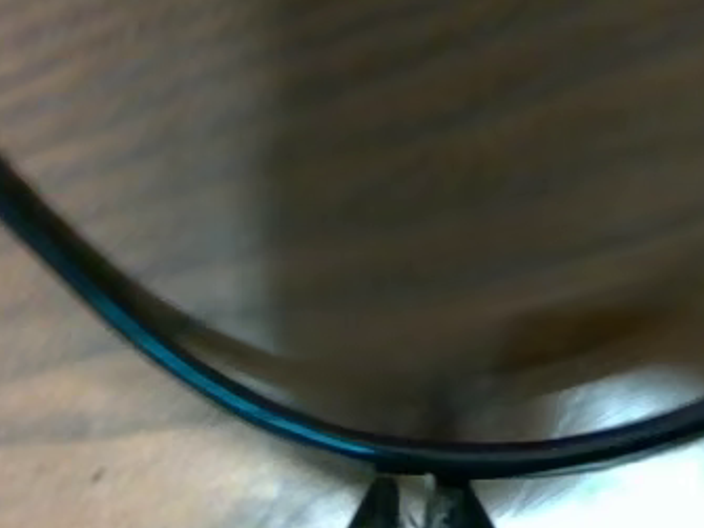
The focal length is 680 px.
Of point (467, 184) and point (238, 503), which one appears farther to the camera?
point (238, 503)

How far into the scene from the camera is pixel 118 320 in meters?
0.10

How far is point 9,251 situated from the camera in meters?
0.10

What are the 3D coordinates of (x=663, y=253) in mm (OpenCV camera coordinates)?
(37, -1, 79)

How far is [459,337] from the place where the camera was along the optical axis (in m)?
0.09

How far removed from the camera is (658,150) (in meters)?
0.08

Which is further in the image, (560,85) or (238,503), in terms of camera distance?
(238,503)

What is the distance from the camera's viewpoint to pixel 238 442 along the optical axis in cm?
10.0

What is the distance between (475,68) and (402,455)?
5.2 cm

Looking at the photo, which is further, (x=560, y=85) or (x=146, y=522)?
(x=146, y=522)

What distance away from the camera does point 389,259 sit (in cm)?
8.7

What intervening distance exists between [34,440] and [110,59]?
0.06 metres

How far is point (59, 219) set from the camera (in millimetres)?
96

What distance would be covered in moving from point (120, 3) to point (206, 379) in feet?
0.16

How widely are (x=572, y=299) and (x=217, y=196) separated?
4.7 cm

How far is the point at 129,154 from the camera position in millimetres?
91

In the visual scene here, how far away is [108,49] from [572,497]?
84mm

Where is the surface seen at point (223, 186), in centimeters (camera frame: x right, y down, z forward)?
(-1.6, -1.0, 8.9)

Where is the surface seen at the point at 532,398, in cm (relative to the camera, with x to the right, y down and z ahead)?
(2.4, 1.8, 8.8)

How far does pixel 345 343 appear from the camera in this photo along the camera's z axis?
92mm
